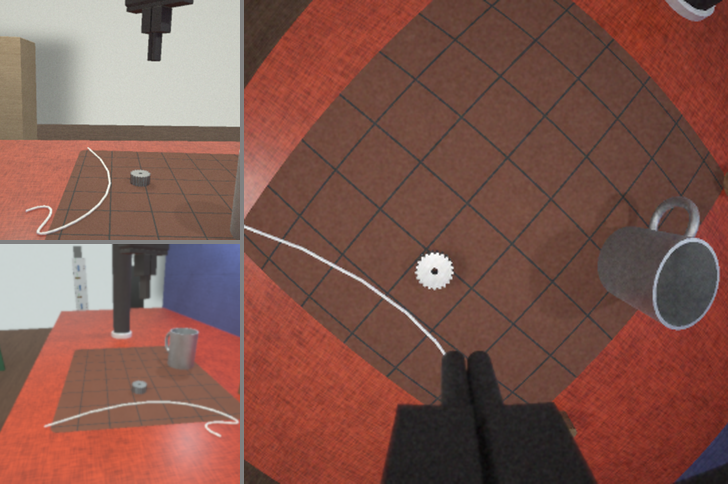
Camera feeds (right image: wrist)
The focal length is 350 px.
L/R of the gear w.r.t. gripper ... left
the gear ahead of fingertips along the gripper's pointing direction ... 0.190m
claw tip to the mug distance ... 0.277m
